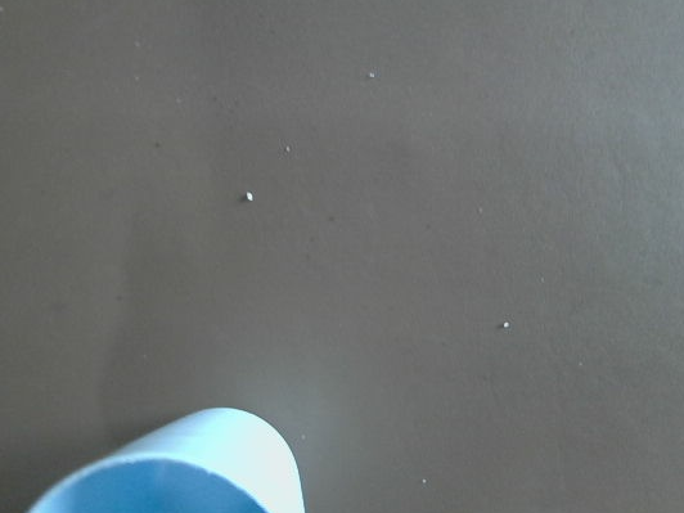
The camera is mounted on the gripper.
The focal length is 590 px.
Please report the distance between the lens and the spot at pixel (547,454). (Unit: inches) 8.9 inches
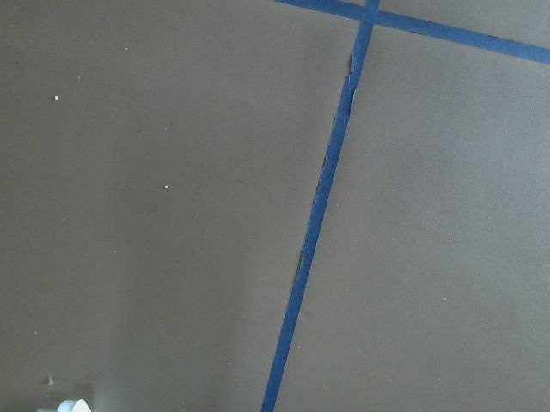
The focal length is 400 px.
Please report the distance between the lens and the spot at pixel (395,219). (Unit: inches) 11.7 inches
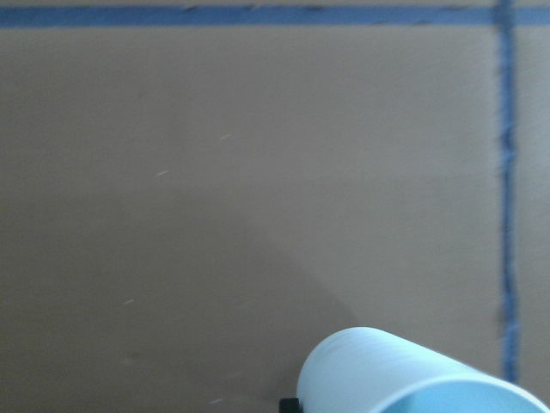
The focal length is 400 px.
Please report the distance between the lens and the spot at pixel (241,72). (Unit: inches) 7.7 inches
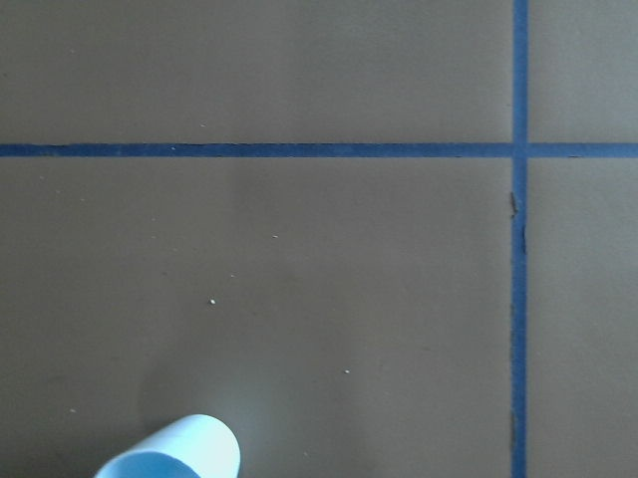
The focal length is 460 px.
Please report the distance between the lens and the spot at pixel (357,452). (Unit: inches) 12.7 inches
